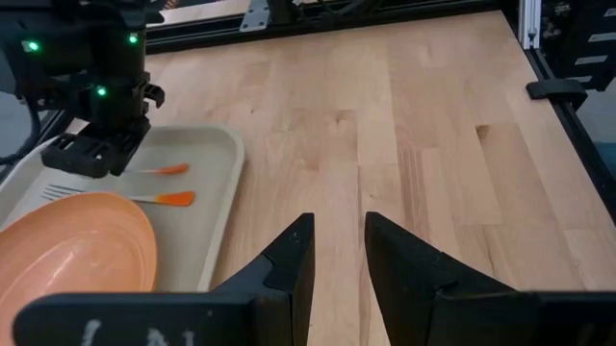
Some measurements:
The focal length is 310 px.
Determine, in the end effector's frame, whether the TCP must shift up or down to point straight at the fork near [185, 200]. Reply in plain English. In the gripper frame, pointing straight at the fork near [185, 200] requires the gripper to move down.
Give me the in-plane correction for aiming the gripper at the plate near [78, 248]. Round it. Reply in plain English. The planar move that aligns the end effector with the plate near [78, 248] is 29 centimeters left and 15 centimeters down.
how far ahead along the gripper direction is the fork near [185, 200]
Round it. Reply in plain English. The fork near [185, 200] lies ahead of the gripper tips, along the gripper axis, by 25 centimeters.
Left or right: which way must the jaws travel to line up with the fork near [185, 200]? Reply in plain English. Relative to the gripper, the fork near [185, 200] is on the left.
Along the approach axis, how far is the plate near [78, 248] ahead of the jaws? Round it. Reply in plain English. The remaining forward travel before the fingers are even with the plate near [78, 248] is 22 centimeters.
